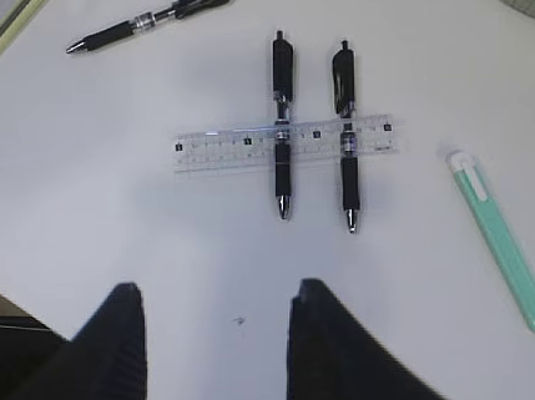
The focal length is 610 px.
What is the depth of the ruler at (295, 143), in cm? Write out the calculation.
True size ~ 16.3 cm
Edge pixels: (174, 155), (396, 134)
Apparent size = sqrt((396 - 174)**2 + (155 - 134)**2) = 223 px
Depth = focal length * true size / apparent size = 610 * 16.3 / 223 = 44.6 cm
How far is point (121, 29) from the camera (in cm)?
48.2
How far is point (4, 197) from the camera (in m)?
0.459
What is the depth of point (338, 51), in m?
0.470
